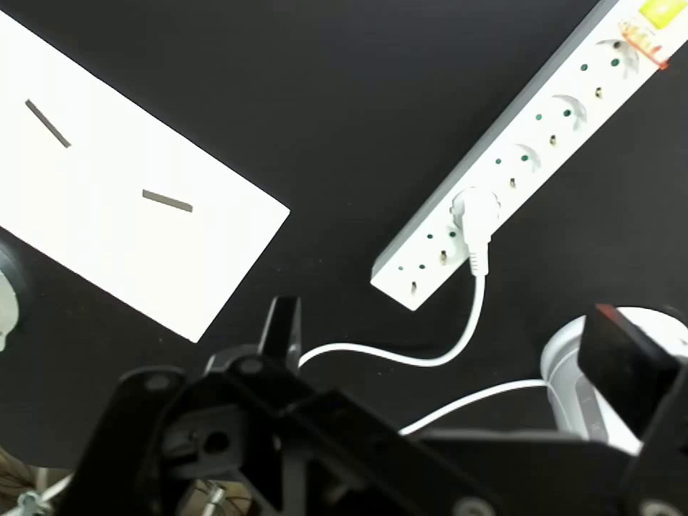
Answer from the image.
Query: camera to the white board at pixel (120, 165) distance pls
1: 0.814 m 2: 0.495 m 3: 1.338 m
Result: 2
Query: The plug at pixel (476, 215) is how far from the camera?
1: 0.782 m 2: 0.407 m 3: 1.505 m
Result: 2
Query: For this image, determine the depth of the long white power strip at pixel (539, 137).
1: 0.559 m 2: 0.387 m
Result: 2
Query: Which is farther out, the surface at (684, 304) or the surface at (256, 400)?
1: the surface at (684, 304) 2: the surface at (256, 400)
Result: 1
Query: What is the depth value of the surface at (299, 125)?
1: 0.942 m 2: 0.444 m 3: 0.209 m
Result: 2
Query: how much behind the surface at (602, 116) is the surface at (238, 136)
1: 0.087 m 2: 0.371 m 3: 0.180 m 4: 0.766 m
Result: 1
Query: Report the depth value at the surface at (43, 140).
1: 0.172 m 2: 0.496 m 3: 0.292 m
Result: 2
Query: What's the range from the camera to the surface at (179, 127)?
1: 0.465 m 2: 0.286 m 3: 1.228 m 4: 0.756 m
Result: 1
